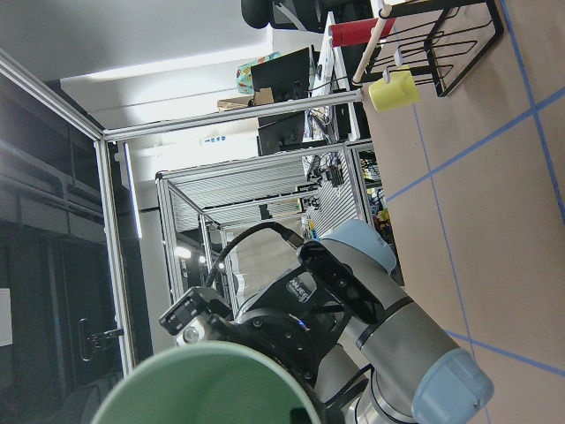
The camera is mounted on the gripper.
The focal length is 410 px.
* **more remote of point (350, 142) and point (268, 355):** Point (350, 142).
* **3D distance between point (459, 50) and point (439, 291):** 61 cm.
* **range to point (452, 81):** 81 cm.
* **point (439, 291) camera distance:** 108 cm.
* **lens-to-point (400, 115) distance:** 111 cm.
